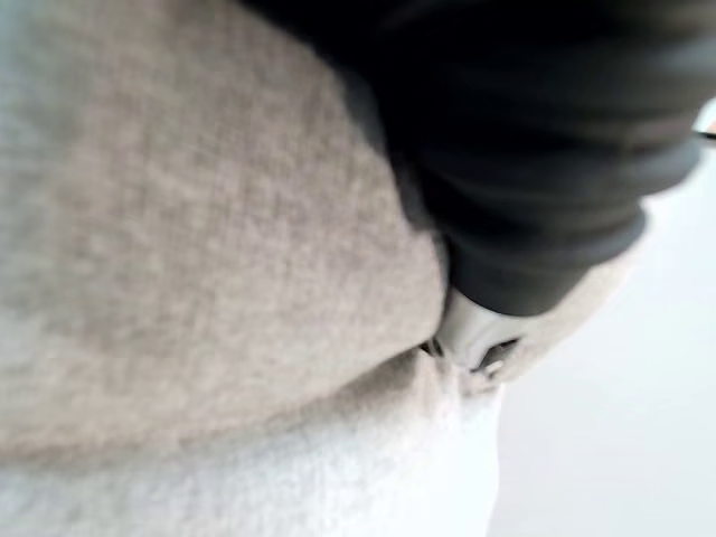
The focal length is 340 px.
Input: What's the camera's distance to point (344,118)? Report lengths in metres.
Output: Approximately 0.060 metres
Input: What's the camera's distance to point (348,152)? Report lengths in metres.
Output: Approximately 0.062 metres
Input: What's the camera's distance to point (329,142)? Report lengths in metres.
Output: Approximately 0.060 metres
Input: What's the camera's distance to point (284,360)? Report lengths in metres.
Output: Approximately 0.073 metres
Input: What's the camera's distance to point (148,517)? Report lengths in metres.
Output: Approximately 0.066 metres
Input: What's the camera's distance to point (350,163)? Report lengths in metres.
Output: Approximately 0.063 metres
